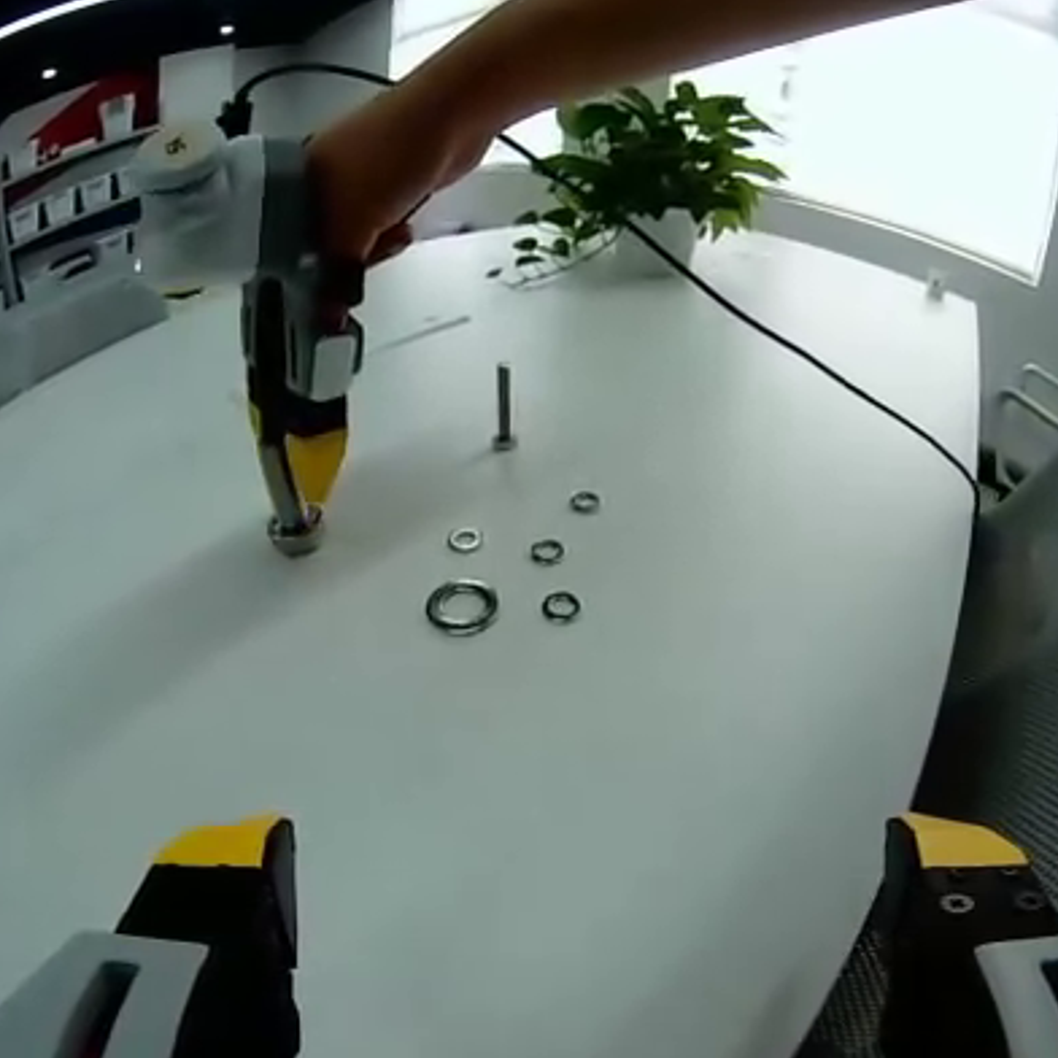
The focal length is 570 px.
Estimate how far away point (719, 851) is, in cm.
18.1
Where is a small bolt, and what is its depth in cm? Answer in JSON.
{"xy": [503, 406], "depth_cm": 37.2}
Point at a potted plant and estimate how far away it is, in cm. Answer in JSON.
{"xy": [665, 163], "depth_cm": 72.7}
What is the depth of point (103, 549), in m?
0.289
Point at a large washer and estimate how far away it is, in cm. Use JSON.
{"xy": [465, 608], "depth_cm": 26.6}
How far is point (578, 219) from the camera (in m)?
0.797
